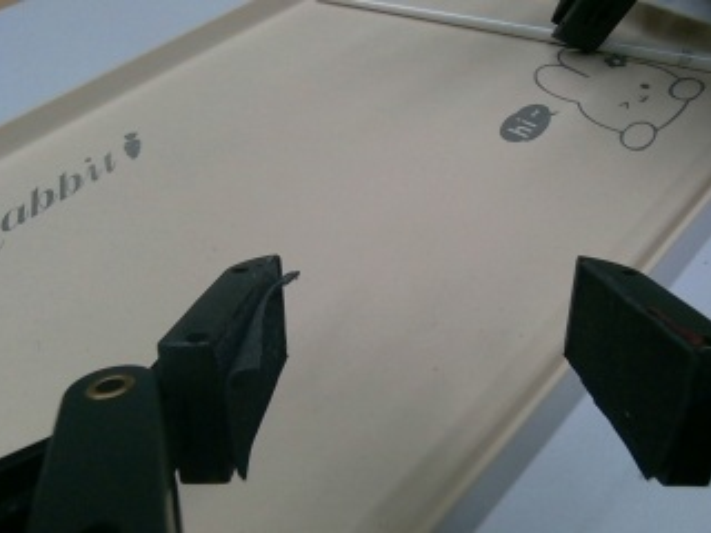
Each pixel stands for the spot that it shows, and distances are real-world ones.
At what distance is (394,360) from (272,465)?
0.051 m

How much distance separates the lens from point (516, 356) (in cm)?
16.2

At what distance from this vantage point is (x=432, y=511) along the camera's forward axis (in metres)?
0.138

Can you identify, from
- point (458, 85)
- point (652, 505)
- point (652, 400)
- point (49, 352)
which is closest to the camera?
point (652, 400)

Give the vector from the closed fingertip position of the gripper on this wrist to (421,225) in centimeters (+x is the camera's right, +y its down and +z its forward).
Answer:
(1.1, -2.3, 8.5)

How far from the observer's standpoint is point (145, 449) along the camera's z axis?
5.8cm

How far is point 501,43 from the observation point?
262 mm

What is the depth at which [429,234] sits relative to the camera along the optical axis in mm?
194

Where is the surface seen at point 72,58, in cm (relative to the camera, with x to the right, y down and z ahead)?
(-17.0, -12.5, 29.6)

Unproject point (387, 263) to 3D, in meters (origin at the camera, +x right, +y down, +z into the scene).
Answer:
(0.013, -0.001, 0.188)

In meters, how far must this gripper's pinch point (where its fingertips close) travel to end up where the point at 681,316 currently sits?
0.052

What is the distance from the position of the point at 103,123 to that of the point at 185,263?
110 mm

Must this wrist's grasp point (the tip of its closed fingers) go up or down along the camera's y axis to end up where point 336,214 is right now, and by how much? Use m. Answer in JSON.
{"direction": "up", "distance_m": 0.029}

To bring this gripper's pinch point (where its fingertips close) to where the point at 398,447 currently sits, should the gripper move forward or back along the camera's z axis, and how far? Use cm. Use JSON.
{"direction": "forward", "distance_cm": 3.7}

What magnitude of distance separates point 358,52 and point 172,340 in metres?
0.241

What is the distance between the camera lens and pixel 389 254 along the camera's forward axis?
191 millimetres

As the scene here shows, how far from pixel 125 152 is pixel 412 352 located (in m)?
0.173

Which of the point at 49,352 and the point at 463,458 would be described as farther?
the point at 49,352

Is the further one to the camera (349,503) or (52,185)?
(52,185)

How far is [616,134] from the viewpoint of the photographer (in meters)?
0.215

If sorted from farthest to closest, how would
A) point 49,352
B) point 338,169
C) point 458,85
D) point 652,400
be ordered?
point 458,85, point 338,169, point 49,352, point 652,400

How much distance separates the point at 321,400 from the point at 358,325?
30mm

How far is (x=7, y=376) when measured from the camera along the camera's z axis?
6.96 inches

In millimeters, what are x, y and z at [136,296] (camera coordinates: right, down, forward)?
(-85, 12, 191)

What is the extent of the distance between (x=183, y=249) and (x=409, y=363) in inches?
4.14

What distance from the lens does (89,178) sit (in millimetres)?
231

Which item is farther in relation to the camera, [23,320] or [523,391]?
[23,320]
